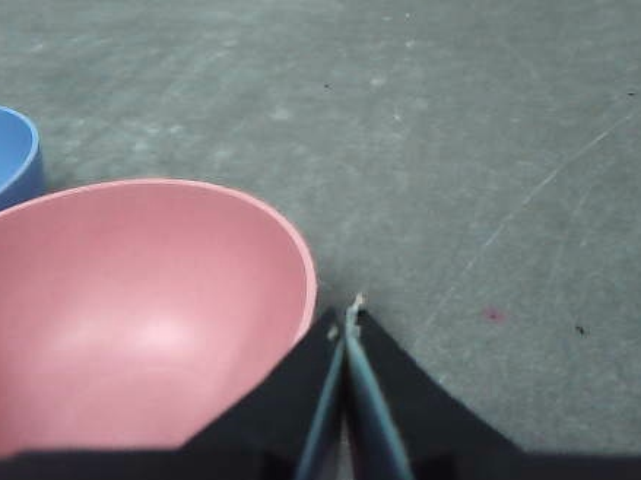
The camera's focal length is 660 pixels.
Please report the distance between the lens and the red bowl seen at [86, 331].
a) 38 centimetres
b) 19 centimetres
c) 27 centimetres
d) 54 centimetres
c)
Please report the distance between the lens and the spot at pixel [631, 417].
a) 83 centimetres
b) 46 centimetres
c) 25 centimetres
c)
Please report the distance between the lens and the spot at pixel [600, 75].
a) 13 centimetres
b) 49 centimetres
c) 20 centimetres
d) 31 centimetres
b)
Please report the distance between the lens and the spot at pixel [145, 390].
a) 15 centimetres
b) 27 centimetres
b)
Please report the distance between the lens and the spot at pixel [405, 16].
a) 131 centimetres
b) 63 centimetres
b)
